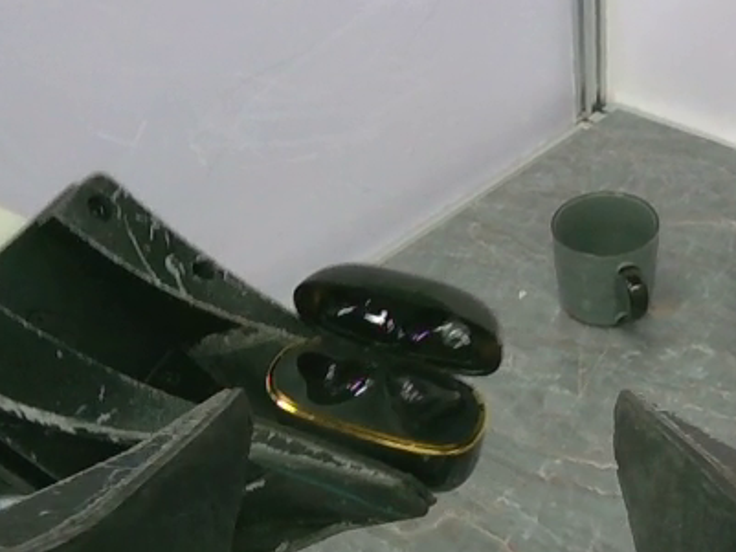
Q: Depth check: is the spot at pixel (353, 338) in front of the spot at pixel (109, 76) from the camera's point of view?
A: yep
Q: Depth check: is the spot at pixel (338, 55) in front of the spot at pixel (204, 512) from the camera's point of view?
A: nope
Q: Depth check: is the spot at pixel (307, 32) in front of the spot at pixel (48, 545) from the camera's point of view?
A: nope
Q: In this picture, how far from the camera is the spot at pixel (50, 519), in millimetres?
A: 87 mm
Q: Report the point-to-point distance between the spot at pixel (50, 519) and the spot at pixel (204, 512). Use millimetres.
A: 38 mm
